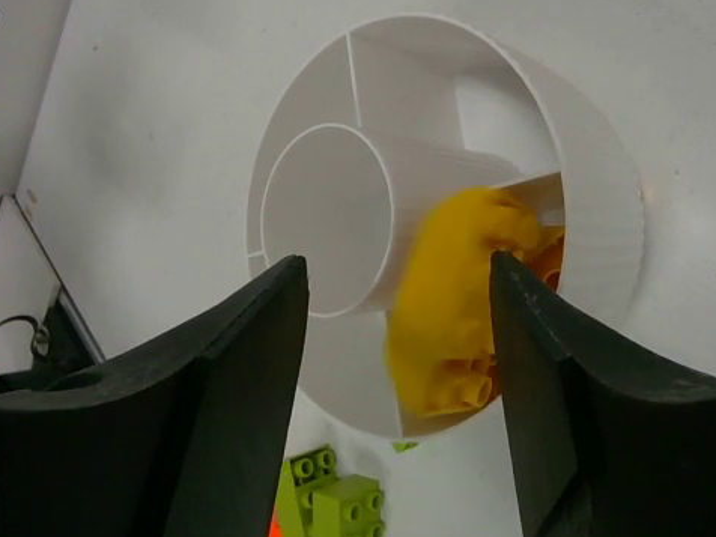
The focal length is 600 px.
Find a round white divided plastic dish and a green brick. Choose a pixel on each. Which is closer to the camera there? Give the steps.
Round white divided plastic dish: pixel (414, 110), depth: about 24.3 cm
Green brick: pixel (348, 507), depth: about 30.0 cm
Compare the depths: 24.3 < 30.0
Answer: round white divided plastic dish
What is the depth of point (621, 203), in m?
0.195
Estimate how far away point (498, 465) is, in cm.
27.7
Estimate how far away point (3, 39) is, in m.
0.612
